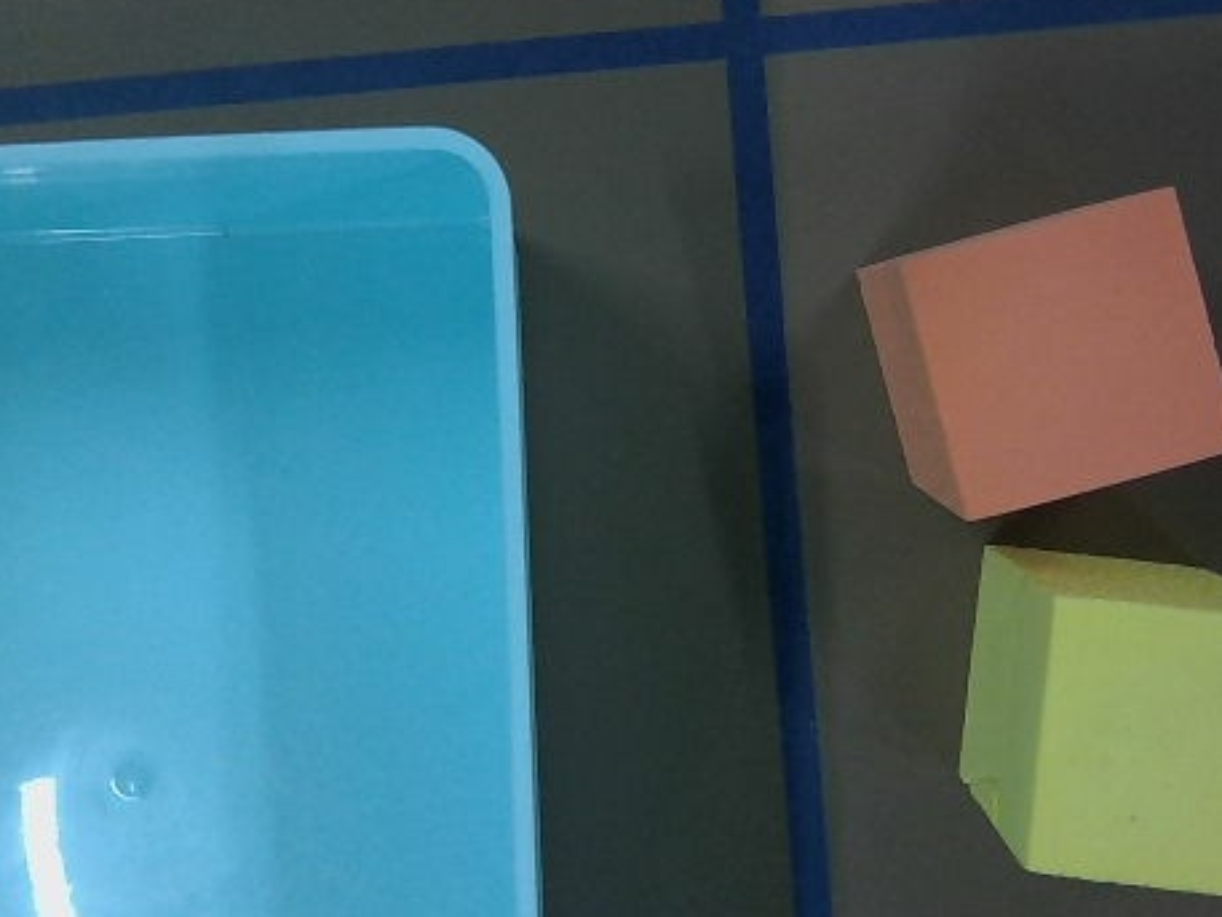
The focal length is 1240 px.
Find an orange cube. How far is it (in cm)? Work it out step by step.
Location: (1052, 370)
Opposite edges: (892, 400), (1208, 316)
Size in pixels = √((1208 - 892)² + (400 - 316)²) = 327 px
Physical size ≈ 7.5 cm
Depth = focal length × physical size / size in pixels = 1240 × 7.5 / 327 = 28.4 cm
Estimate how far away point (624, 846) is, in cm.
34.3
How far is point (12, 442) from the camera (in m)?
0.342
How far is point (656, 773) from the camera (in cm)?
34.2
